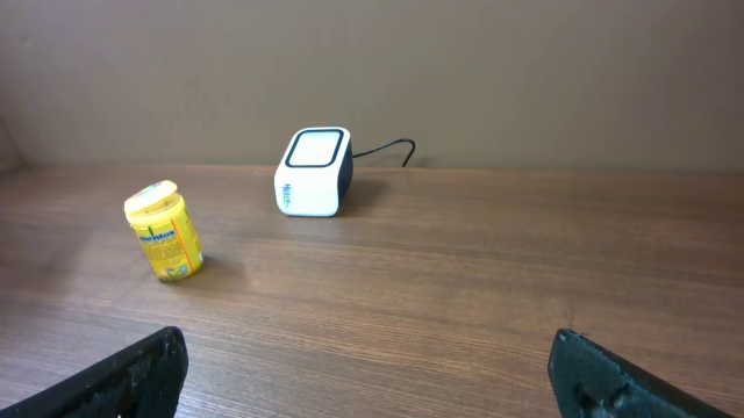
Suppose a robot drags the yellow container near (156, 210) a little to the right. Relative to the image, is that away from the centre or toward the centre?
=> Toward the centre
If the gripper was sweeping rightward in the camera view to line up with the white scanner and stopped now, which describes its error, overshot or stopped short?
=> Overshot
